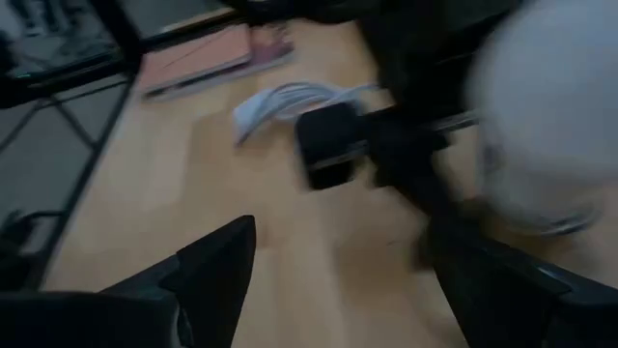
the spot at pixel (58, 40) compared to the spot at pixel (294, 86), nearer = the spot at pixel (294, 86)
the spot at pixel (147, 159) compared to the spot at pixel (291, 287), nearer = the spot at pixel (291, 287)
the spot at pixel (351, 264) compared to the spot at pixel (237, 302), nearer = the spot at pixel (237, 302)
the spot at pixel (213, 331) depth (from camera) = 7.5 cm
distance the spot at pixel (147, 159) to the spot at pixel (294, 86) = 18.2 cm
